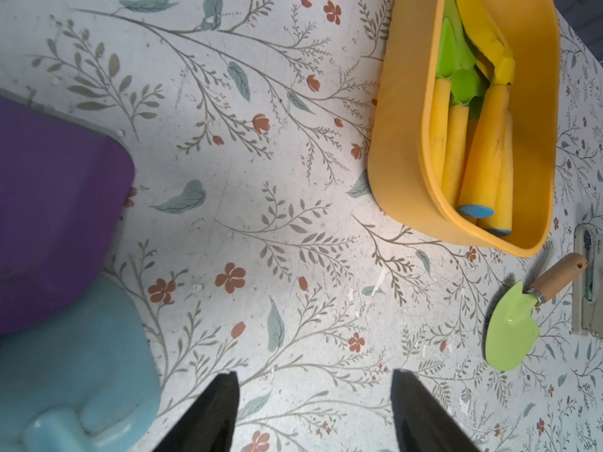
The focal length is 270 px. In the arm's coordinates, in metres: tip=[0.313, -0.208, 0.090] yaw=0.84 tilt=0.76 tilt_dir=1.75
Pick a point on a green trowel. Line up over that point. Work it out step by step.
Green trowel: at (512, 336)
Where the gripper would land: (248, 337)
Error right in the image ≈ 0.293 m
Error up in the image ≈ -0.034 m
Image right, in the arm's axes = (cos(yaw), sin(yaw)) = (cos(0.84), sin(0.84)) = (0.667, 0.745)
Image up, in the arm's axes = (-sin(yaw), cos(yaw)) = (-0.745, 0.667)
Move = error right × image right + error up × image up = 0.293 × (0.667, 0.745) + (-0.034) × (-0.745, 0.667) = (0.221, 0.196) m
Target = tip + move = (0.313, -0.208) + (0.221, 0.196) = (0.534, -0.012) m
Length of the move = √(0.221² + 0.196²) = 0.295 m
Already lined up (within 0.02 m)? 0.295 ≥ 0.02, so no
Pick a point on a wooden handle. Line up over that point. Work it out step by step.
Wooden handle: at (559, 276)
Where the gripper would land: (248, 337)
Error right in the image ≈ 0.363 m
Error up in the image ≈ 0.028 m
Image right, in the arm's axes = (cos(yaw), sin(yaw)) = (cos(0.84), sin(0.84)) = (0.667, 0.745)
Image up, in the arm's axes = (-sin(yaw), cos(yaw)) = (-0.745, 0.667)
Move = error right × image right + error up × image up = 0.363 × (0.667, 0.745) + 0.028 × (-0.745, 0.667) = (0.221, 0.289) m
Target = tip + move = (0.313, -0.208) + (0.221, 0.289) = (0.534, 0.081) m
Length of the move = √(0.221² + 0.289²) = 0.364 m
Already lined up (within 0.02 m)? 0.364 ≥ 0.02, so no
